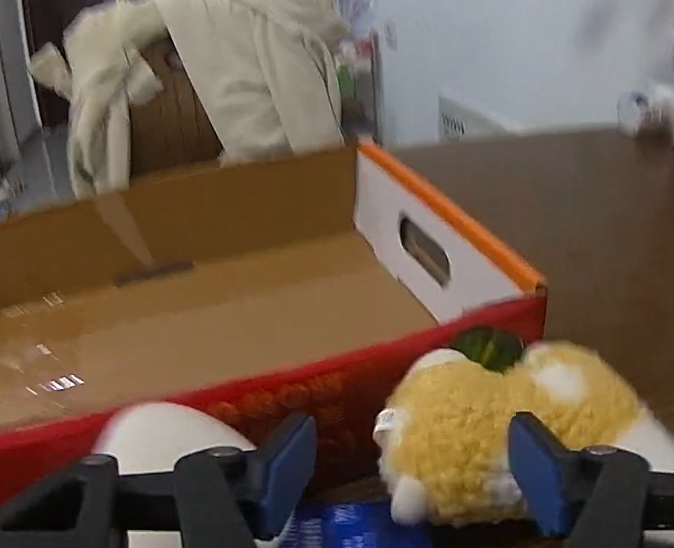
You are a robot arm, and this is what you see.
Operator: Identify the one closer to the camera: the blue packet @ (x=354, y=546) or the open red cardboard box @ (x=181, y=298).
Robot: the blue packet
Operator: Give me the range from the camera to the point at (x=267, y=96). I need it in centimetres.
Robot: approximately 100.1 centimetres
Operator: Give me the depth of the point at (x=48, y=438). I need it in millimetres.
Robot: approximately 174 millimetres
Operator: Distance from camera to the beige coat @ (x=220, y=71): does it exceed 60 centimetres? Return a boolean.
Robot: true
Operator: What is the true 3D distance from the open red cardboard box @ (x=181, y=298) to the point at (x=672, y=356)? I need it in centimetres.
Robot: approximately 30.0 centimetres
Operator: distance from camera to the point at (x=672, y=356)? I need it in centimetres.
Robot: approximately 27.4 centimetres
